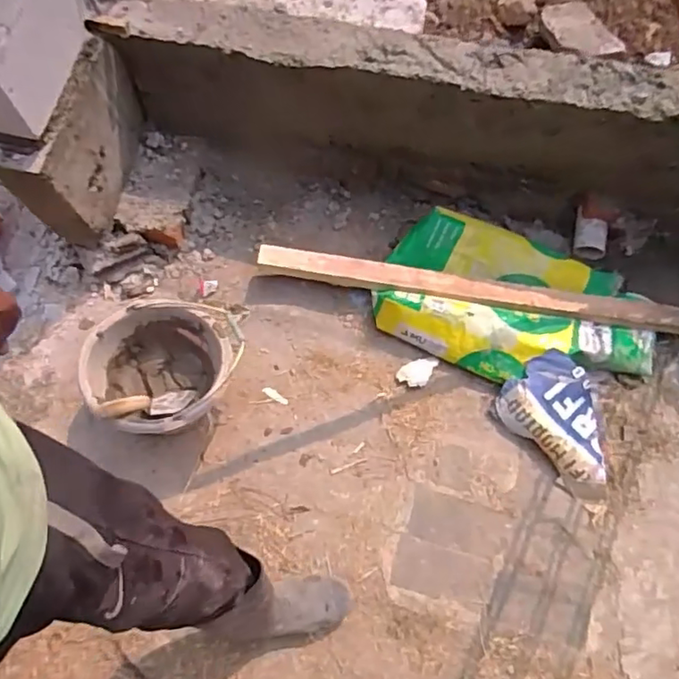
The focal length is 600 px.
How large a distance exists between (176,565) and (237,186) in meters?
1.032

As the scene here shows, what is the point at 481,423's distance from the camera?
1.333m

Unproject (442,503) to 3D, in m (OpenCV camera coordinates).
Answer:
(0.217, 0.345, 1.252)

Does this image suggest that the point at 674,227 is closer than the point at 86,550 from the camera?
No

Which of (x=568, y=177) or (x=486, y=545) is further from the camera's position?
(x=568, y=177)

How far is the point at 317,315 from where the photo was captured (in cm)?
142.4

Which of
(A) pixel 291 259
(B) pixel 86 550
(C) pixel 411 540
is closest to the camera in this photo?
(B) pixel 86 550

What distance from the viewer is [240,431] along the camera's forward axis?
130.9cm

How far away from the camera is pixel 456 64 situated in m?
1.221

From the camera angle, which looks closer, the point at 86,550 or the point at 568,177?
the point at 86,550

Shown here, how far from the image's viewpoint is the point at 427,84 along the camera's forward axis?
120.8 centimetres

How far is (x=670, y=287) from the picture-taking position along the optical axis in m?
1.623

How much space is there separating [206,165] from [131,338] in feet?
1.585

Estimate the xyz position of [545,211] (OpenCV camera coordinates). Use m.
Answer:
(0.528, -0.329, 1.528)

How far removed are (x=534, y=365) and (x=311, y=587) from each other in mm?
660

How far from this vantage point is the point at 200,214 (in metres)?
1.454

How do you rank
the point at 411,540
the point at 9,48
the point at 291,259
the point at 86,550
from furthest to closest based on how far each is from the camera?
the point at 291,259 > the point at 411,540 > the point at 9,48 > the point at 86,550

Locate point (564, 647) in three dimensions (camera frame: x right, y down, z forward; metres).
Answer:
(0.435, 0.596, 1.154)

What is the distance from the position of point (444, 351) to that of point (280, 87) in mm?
676

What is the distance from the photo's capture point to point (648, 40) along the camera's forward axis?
5.502 feet

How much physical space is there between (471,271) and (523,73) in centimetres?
44.8

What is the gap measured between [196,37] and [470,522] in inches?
44.94

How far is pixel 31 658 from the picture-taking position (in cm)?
114.7
